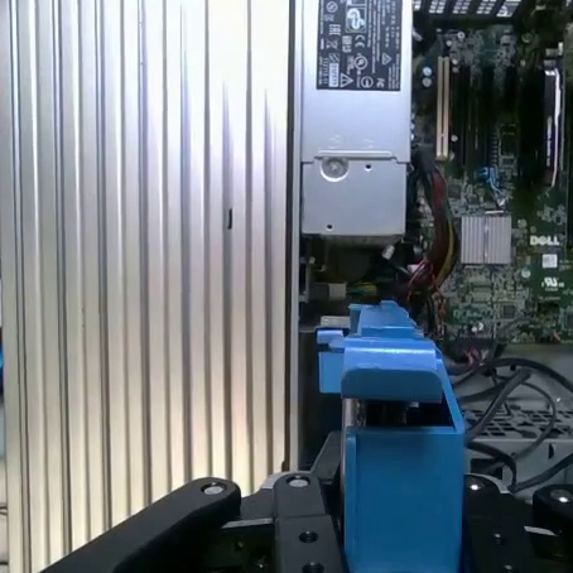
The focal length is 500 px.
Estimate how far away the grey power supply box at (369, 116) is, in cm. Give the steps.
True size ≈ 6.4 cm
Endpoints: (301, 115), (409, 117)
Size in pixels = √((409 − 301)² + (117 − 115)²) = 108 px
Depth = focal length × true size / size in pixels = 500 × 6.4 / 108 = 29.6 cm
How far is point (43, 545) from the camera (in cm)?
47.2
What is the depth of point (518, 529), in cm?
9.4
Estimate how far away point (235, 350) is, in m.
0.470
